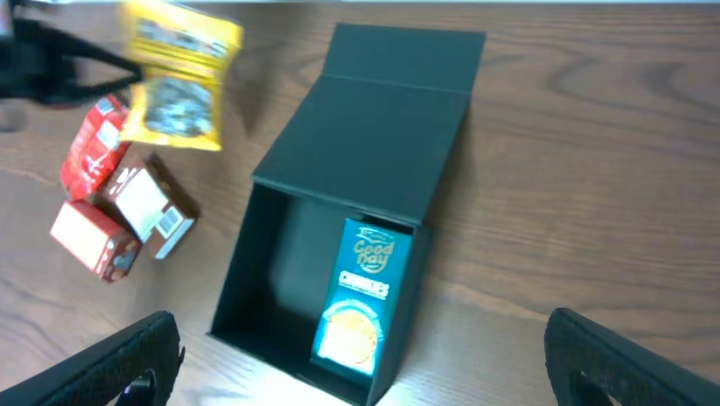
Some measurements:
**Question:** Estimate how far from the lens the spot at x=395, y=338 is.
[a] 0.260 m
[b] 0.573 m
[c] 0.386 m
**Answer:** [c] 0.386 m

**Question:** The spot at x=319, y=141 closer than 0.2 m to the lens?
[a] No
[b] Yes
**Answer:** [a] No

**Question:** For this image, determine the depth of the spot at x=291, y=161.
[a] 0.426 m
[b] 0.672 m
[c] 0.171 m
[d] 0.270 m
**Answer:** [a] 0.426 m

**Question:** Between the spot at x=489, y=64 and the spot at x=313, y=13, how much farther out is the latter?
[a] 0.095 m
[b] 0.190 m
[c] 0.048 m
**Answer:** [a] 0.095 m

